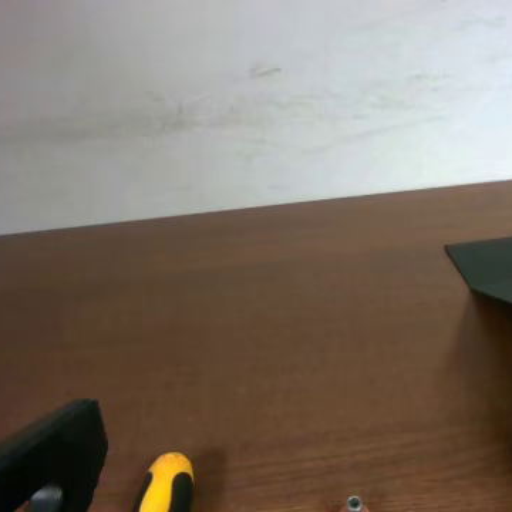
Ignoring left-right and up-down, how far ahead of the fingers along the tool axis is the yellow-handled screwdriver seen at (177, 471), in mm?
102
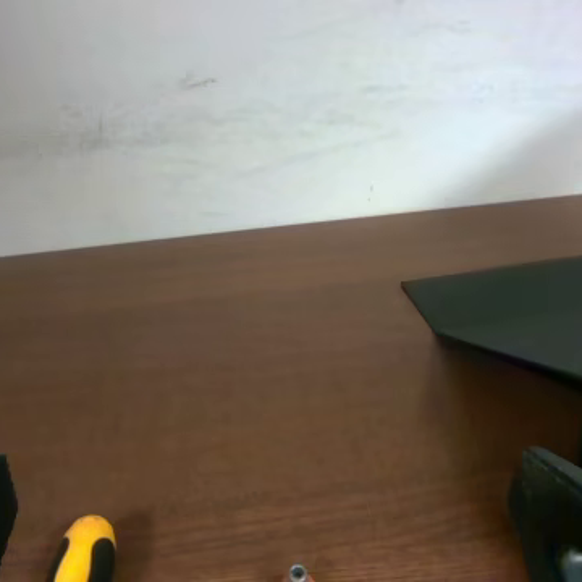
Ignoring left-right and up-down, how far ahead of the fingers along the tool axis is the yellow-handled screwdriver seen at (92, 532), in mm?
104
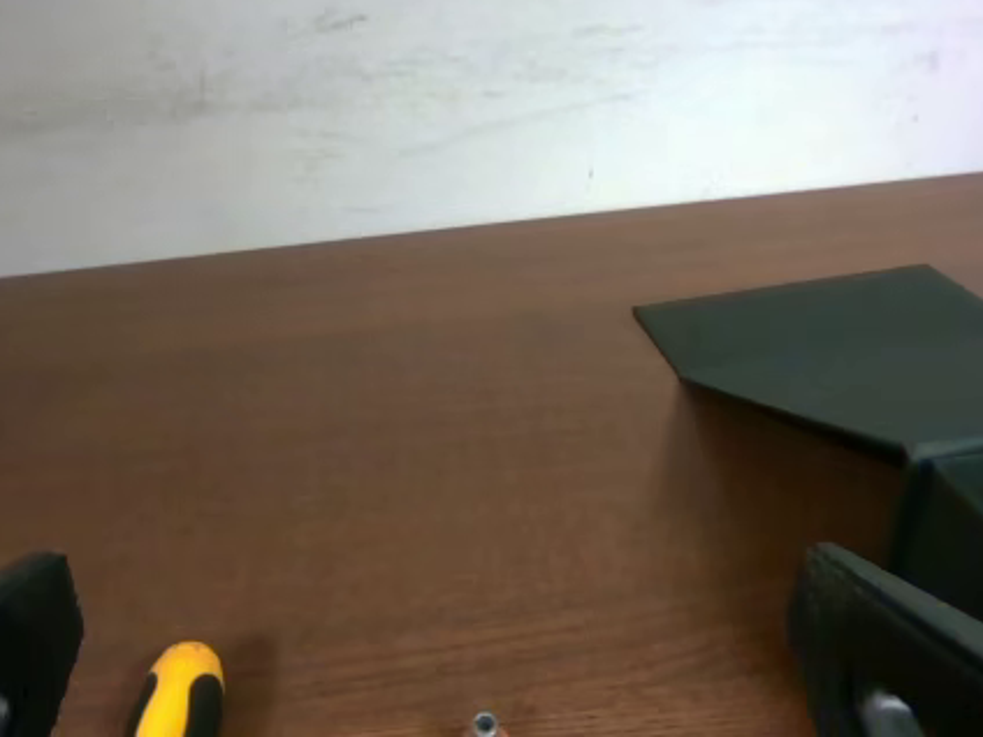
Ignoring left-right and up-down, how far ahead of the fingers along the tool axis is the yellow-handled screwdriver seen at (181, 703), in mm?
89
